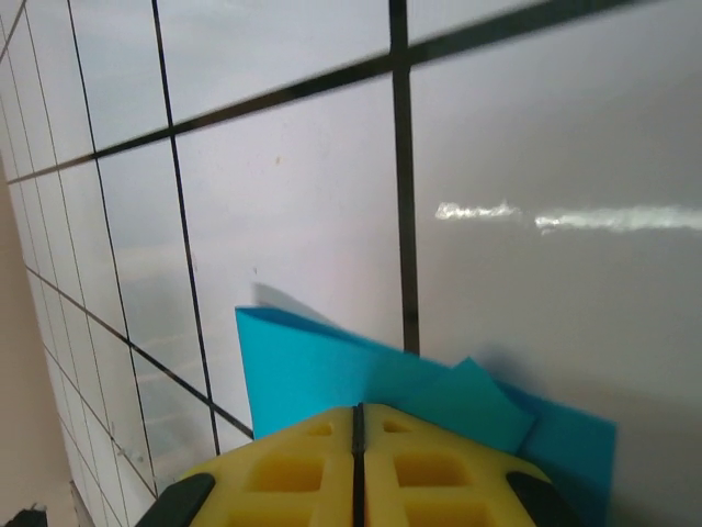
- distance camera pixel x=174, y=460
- ~21.5 centimetres
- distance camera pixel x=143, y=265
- ~19.3 centimetres
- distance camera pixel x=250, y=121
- ~10.9 centimetres
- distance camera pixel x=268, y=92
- ~10.1 centimetres
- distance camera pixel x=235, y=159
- ~11.8 centimetres
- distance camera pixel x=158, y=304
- ~18.8 centimetres
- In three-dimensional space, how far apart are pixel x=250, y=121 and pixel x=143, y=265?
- ~11.4 centimetres
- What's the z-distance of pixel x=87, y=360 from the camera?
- ~34.1 centimetres
